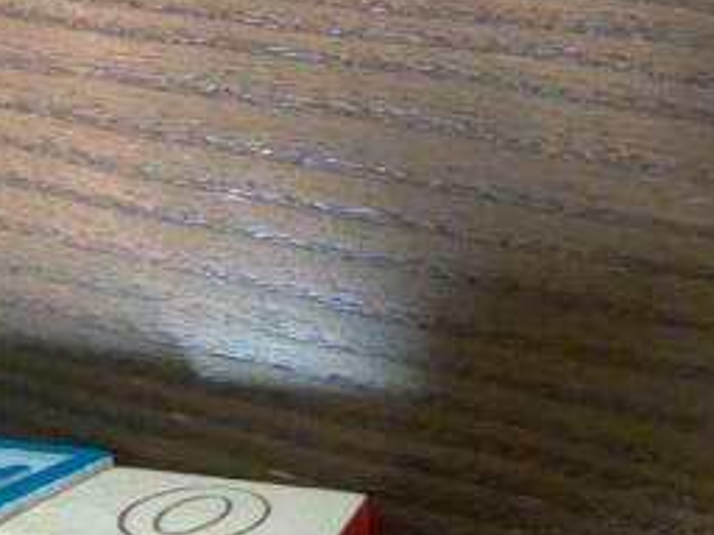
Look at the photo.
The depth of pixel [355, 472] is 10.3 cm.
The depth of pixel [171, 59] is 10.7 cm.
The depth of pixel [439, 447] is 10.0 cm.
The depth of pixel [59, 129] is 11.0 cm.
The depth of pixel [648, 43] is 9.5 cm.
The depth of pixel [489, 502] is 9.9 cm.
